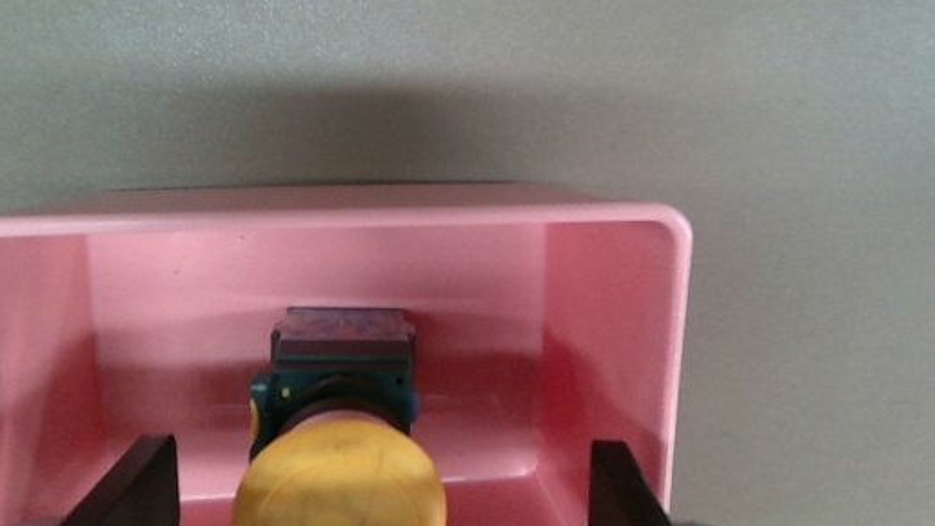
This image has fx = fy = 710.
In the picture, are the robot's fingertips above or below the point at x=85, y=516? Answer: Above.
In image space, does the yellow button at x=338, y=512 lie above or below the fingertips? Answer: Below.
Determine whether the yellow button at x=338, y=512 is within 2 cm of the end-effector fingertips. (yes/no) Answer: No.
